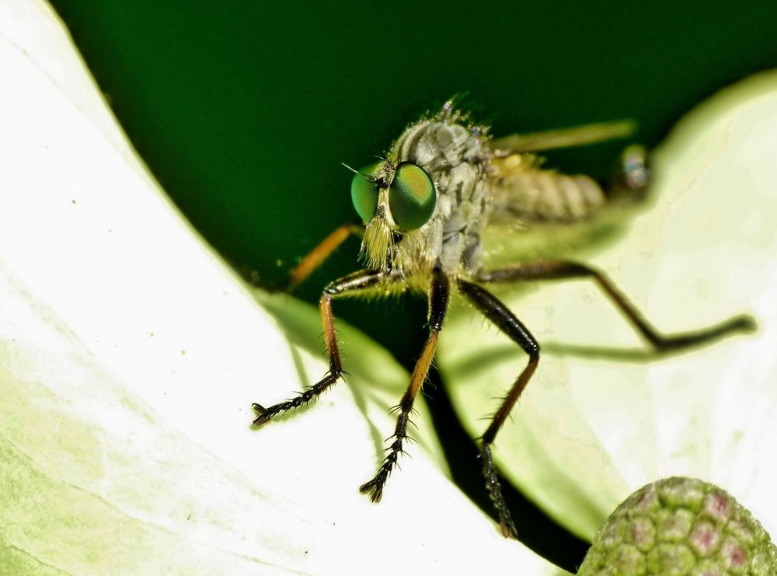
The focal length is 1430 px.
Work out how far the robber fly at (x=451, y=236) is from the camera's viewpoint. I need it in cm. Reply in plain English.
From where the picture was taken, the robber fly at (x=451, y=236) is about 3.3 cm away.
